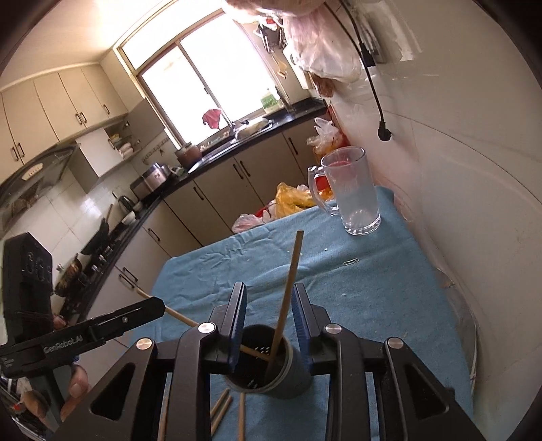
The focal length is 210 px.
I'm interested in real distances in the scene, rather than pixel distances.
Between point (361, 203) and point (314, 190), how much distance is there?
9.6cm

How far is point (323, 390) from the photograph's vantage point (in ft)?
0.671

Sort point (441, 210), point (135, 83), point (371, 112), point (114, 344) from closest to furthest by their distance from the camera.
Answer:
point (441, 210) → point (371, 112) → point (114, 344) → point (135, 83)

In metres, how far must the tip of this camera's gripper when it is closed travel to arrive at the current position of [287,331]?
0.206

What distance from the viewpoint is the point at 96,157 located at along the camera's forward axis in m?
1.193

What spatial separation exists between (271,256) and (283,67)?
5.127 ft

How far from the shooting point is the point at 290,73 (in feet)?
4.196

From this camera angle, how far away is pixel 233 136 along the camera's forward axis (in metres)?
1.694

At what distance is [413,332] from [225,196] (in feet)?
4.905

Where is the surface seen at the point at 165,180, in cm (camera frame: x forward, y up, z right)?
(159.0, 46.4, -87.4)

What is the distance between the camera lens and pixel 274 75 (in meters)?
1.341

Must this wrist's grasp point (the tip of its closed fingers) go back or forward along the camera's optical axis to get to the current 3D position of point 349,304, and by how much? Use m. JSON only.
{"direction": "forward", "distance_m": 0.155}

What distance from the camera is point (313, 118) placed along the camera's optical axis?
114.3cm

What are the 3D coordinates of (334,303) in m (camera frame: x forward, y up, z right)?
(0.298, -0.105, 0.104)

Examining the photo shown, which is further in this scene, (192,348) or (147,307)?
(147,307)

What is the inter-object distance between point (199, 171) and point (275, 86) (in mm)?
966

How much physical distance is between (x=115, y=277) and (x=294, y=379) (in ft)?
4.004

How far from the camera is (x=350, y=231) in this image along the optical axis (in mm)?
389

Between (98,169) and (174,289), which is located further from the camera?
(98,169)

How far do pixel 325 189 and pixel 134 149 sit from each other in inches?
80.50

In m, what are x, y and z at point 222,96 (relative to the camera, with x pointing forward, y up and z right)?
(1.578, 1.267, -0.408)

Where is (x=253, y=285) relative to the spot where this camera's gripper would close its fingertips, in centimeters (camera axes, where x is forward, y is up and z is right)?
(27.5, -6.4, -2.9)

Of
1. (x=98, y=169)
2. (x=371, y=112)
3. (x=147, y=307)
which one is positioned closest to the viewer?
(x=147, y=307)

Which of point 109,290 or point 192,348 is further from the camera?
point 109,290

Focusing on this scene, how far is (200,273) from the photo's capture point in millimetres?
528

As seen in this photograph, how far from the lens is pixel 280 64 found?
121.8 centimetres

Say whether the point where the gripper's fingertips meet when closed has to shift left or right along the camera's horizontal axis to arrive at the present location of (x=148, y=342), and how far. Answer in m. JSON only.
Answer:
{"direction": "left", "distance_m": 0.049}
